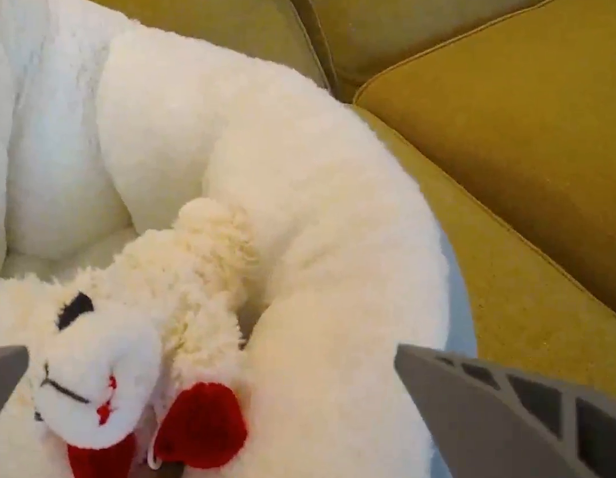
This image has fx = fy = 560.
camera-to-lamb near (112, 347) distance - 170 millimetres
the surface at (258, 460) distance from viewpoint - 177 millimetres
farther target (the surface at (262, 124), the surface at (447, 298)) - the surface at (262, 124)
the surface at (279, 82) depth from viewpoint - 309 millimetres
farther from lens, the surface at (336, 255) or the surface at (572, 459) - the surface at (336, 255)
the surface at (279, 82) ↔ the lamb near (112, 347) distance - 191 millimetres
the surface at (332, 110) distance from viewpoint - 289 millimetres
